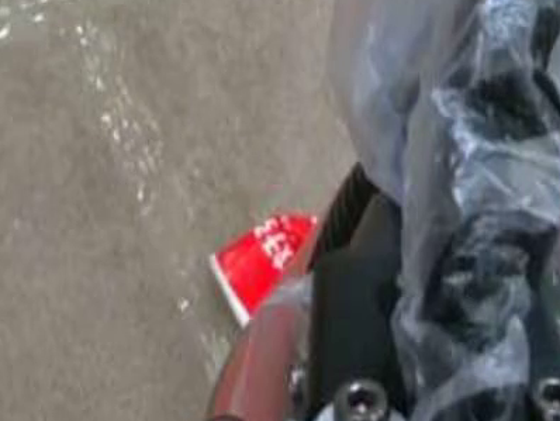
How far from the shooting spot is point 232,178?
0.59m

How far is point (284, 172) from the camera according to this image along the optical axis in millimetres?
609

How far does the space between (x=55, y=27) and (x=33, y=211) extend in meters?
0.13

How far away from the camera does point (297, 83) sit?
648 millimetres

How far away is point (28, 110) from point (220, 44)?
0.17 m

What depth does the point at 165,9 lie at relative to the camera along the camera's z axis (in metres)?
0.64

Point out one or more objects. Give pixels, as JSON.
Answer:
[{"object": "red wrapper", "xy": [265, 259]}]

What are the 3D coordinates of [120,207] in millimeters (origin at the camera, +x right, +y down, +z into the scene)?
(-123, -1, 554)

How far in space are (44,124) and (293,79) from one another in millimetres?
219

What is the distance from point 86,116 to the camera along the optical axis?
1.882ft

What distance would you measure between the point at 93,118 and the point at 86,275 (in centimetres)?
10.3

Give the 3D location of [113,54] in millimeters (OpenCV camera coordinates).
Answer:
(-139, -99, 602)

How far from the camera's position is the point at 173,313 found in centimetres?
53.6

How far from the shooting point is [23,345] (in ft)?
1.63

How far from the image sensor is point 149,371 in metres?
0.52
